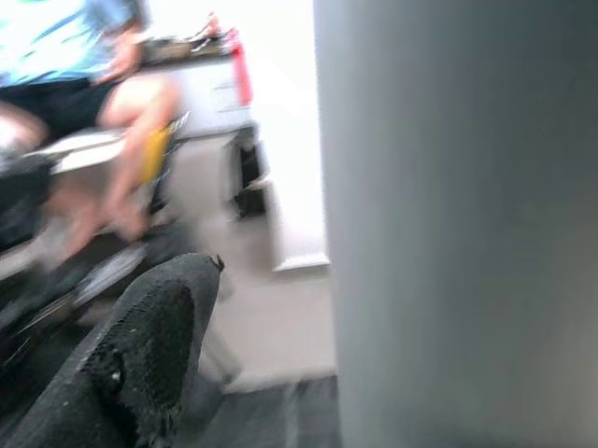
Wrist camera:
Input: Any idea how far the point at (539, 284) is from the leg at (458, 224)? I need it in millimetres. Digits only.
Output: 17
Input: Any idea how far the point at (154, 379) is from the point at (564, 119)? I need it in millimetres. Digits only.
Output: 74
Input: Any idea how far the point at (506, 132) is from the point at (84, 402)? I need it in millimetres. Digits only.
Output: 71
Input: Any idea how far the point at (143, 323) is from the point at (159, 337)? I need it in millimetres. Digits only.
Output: 5
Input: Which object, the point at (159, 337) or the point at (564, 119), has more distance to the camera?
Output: point at (159, 337)
